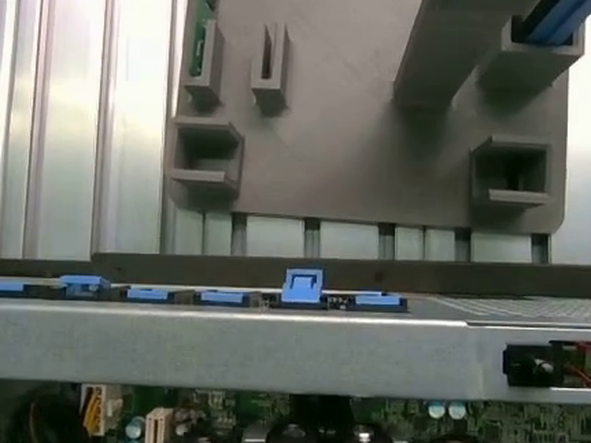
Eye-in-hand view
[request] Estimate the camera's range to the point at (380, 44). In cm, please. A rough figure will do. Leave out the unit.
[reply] 30
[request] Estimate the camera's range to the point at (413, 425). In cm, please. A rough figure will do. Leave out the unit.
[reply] 26
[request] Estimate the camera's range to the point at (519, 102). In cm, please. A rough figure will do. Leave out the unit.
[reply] 29
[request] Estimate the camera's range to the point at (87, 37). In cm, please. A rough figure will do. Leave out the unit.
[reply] 31
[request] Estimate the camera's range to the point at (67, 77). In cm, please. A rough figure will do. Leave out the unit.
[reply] 31
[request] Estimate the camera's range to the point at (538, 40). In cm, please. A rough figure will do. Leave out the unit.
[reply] 25
